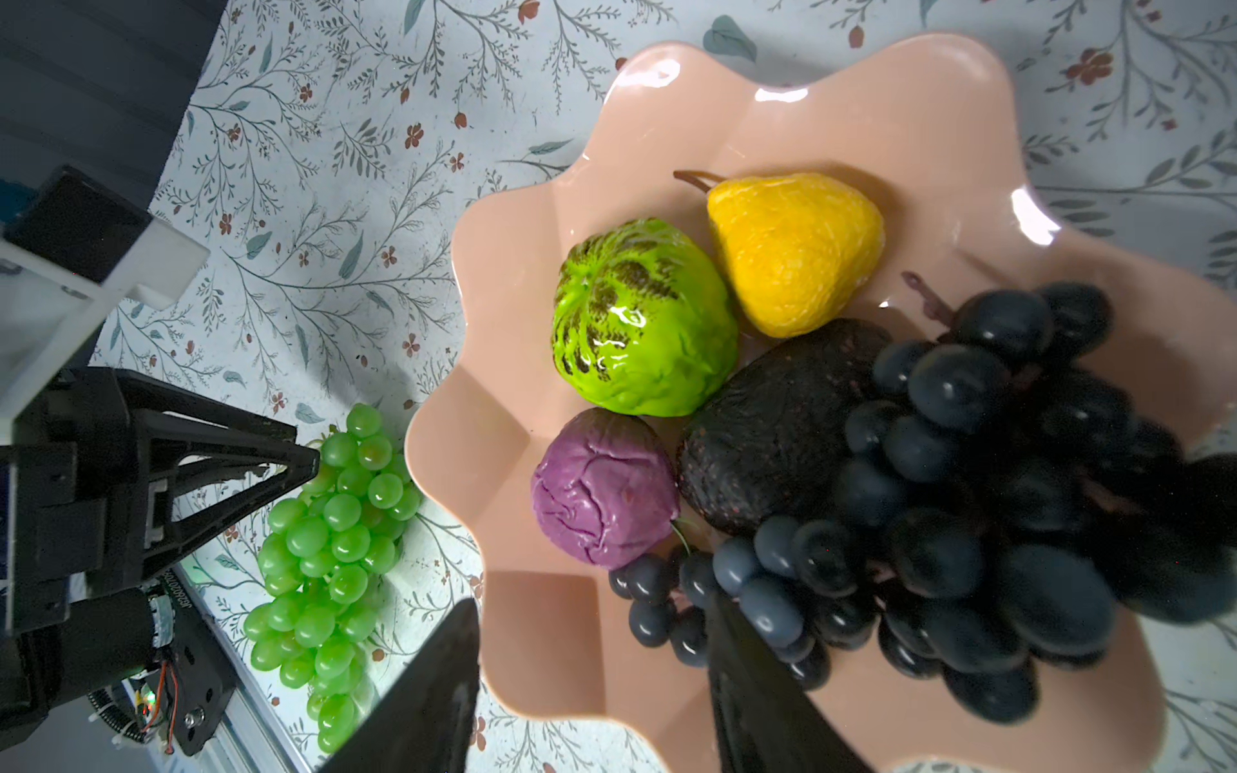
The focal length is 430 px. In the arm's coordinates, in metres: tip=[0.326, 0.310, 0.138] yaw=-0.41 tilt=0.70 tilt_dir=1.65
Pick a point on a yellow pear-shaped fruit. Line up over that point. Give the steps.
Yellow pear-shaped fruit: pixel (801, 229)
Where the gripper would land: (670, 541)
Offset right in the image ~ 0.051 m
Offset up in the image ~ 0.100 m
Image right, in the arm's axes = (cos(yaw), sin(yaw)) = (cos(-0.41), sin(-0.41)) = (0.917, -0.399)
Image up, in the arm's axes = (-sin(yaw), cos(yaw)) = (0.399, 0.917)
Move = offset right * image right + offset up * image up = 0.051 * (0.917, -0.399) + 0.100 * (0.399, 0.917) = (0.087, 0.071) m
New position = tip + move = (0.326, 0.310) + (0.087, 0.071) = (0.413, 0.381) m
Distance to move = sqrt(0.087**2 + 0.071**2) = 0.112 m
Lined up before moving (within 0.02 m)? 0.112 >= 0.02, so no
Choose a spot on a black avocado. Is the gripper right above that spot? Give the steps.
Black avocado: pixel (762, 449)
Where the gripper would land: (670, 541)
Offset right in the image ~ 0.036 m
Offset up in the image ~ 0.034 m
Image right, in the arm's axes = (cos(yaw), sin(yaw)) = (cos(-0.41), sin(-0.41)) = (0.917, -0.399)
Image up, in the arm's axes = (-sin(yaw), cos(yaw)) = (0.399, 0.917)
Move = offset right * image right + offset up * image up = 0.036 * (0.917, -0.399) + 0.034 * (0.399, 0.917) = (0.047, 0.017) m
New position = tip + move = (0.326, 0.310) + (0.047, 0.017) = (0.373, 0.327) m
Distance to move = sqrt(0.047**2 + 0.017**2) = 0.050 m
Lined up (within 0.02 m)? 0.050 >= 0.02, so no
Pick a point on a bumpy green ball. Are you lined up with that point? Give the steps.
Bumpy green ball: pixel (646, 328)
Where the gripper would land: (670, 541)
Offset right in the image ~ 0.003 m
Offset up in the image ~ 0.071 m
Image right, in the arm's axes = (cos(yaw), sin(yaw)) = (cos(-0.41), sin(-0.41)) = (0.917, -0.399)
Image up, in the arm's axes = (-sin(yaw), cos(yaw)) = (0.399, 0.917)
Move = offset right * image right + offset up * image up = 0.003 * (0.917, -0.399) + 0.071 * (0.399, 0.917) = (0.031, 0.064) m
New position = tip + move = (0.326, 0.310) + (0.031, 0.064) = (0.357, 0.374) m
Distance to move = sqrt(0.031**2 + 0.064**2) = 0.071 m
Lined up (within 0.02 m)? 0.071 >= 0.02, so no
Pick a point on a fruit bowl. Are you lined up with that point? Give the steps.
Fruit bowl: pixel (904, 124)
Where the gripper would land: (670, 541)
Offset right in the image ~ 0.085 m
Offset up in the image ~ 0.133 m
Image right, in the arm's axes = (cos(yaw), sin(yaw)) = (cos(-0.41), sin(-0.41)) = (0.917, -0.399)
Image up, in the arm's axes = (-sin(yaw), cos(yaw)) = (0.399, 0.917)
Move = offset right * image right + offset up * image up = 0.085 * (0.917, -0.399) + 0.133 * (0.399, 0.917) = (0.131, 0.088) m
New position = tip + move = (0.326, 0.310) + (0.131, 0.088) = (0.457, 0.398) m
Distance to move = sqrt(0.131**2 + 0.088**2) = 0.158 m
Lined up (within 0.02 m)? 0.158 >= 0.02, so no
